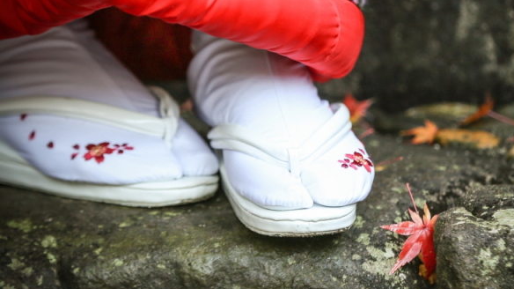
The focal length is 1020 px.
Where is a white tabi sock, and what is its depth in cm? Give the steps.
Location: (275, 123)
Edges: (194, 33), (347, 203)
Apparent size = √((347 − 194)² + (203 − 33)²) = 229 px
Physical size ≈ 14.9 cm
Depth = focal length × physical size ÷ apparent size = 1020 × 14.9 ÷ 229 = 66.4 cm
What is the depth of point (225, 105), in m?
0.69
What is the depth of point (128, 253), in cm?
64.2
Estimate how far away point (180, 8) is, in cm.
57.6
